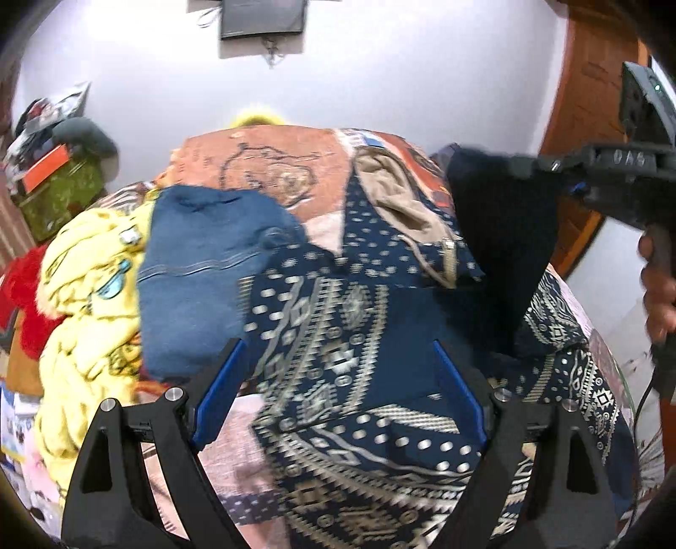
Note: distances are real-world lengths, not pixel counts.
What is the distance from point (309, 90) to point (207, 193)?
1102 millimetres

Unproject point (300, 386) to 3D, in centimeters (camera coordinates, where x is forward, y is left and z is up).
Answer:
(22.4, 3.6, -10.7)

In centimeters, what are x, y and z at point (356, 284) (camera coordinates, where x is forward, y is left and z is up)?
(27.9, -1.9, -1.3)

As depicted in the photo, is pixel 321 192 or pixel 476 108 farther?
pixel 476 108

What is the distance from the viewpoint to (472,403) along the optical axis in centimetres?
6.9

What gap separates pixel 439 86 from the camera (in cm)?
115.6

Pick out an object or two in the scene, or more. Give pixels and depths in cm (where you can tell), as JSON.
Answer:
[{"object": "plain navy sleeve", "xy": [503, 237]}, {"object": "bed", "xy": [271, 161], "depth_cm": 53.1}, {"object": "yellow printed cloth", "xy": [85, 287]}, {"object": "navy patterned hoodie", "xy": [363, 338], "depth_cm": 26.1}]

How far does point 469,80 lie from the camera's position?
1125 mm

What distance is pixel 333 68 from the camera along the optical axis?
1.013m

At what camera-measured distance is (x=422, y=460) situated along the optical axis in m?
0.165

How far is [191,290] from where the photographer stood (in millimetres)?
254

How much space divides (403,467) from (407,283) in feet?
0.715

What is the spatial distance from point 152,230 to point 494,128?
2016 mm

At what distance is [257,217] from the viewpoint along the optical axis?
1.047 ft

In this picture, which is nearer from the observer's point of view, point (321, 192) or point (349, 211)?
point (349, 211)

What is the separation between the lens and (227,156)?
0.472 meters

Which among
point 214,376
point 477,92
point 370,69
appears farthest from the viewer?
point 477,92

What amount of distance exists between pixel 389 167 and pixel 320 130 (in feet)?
1.020
